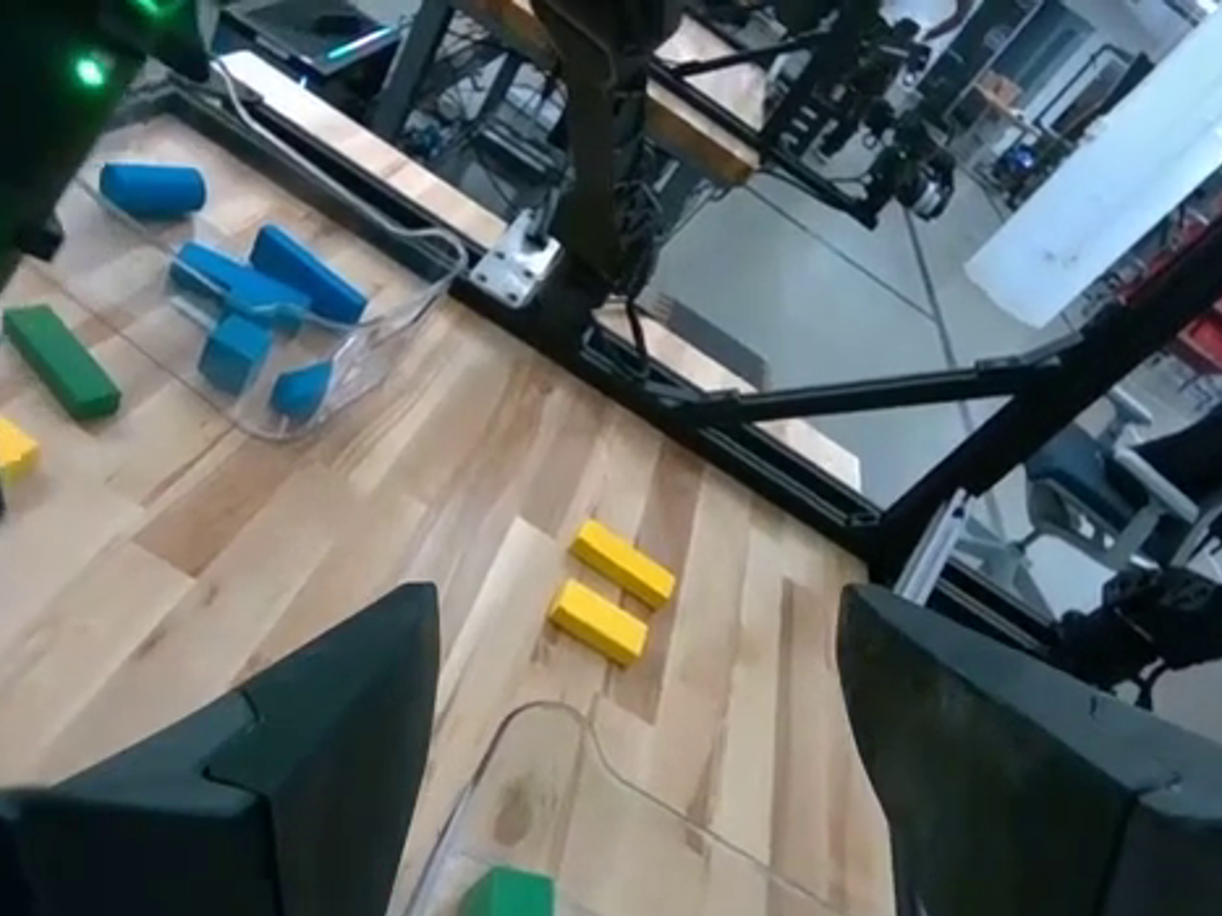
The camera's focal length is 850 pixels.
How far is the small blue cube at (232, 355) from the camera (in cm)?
51.2
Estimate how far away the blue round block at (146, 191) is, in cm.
54.2
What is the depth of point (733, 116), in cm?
172.2
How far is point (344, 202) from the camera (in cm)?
70.0
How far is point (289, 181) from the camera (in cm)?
70.0
